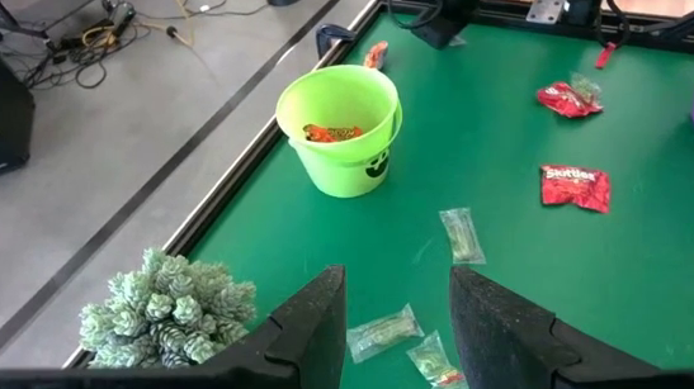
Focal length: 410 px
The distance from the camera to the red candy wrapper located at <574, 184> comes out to 51.1 cm.
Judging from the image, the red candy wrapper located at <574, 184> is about 8.0 cm long.
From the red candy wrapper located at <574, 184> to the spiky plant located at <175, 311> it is 46.7 cm.
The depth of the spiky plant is 32.5 cm.
